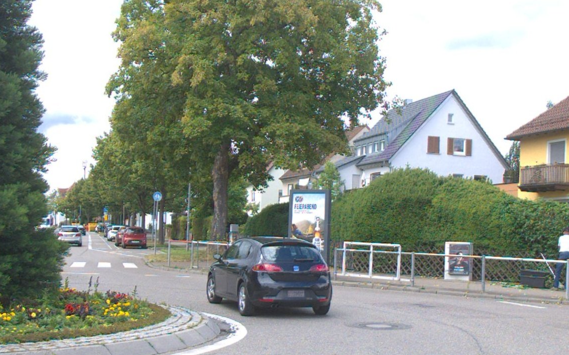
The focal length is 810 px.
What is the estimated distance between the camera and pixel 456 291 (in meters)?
21.2

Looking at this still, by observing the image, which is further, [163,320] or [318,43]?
[318,43]

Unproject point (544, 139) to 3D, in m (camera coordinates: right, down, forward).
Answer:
(13.57, -1.88, 42.66)

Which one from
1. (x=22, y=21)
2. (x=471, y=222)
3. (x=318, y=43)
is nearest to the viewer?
(x=22, y=21)

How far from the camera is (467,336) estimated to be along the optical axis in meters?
12.7

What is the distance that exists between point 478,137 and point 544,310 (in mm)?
48092

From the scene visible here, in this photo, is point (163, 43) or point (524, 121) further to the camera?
point (524, 121)

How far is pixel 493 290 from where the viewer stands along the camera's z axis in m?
21.9

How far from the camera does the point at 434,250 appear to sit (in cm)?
2576

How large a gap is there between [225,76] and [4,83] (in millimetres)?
27200

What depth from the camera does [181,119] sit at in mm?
36453

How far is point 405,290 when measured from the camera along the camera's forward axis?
21787 millimetres

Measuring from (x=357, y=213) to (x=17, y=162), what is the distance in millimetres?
16181

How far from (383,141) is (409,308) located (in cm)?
4900

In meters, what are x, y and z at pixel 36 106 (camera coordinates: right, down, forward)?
(-4.30, -1.17, 14.00)

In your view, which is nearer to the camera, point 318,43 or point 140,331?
point 140,331

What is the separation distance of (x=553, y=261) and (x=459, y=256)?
15.6 feet

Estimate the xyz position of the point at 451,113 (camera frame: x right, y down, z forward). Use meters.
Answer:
(13.05, -4.75, 64.02)

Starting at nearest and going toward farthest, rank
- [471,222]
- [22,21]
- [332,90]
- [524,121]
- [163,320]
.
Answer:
[163,320], [22,21], [471,222], [332,90], [524,121]

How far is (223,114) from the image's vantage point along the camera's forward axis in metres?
31.2

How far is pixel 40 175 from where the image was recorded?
42.5 feet

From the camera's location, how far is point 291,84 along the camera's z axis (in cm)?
3588

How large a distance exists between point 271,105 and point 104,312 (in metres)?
21.9
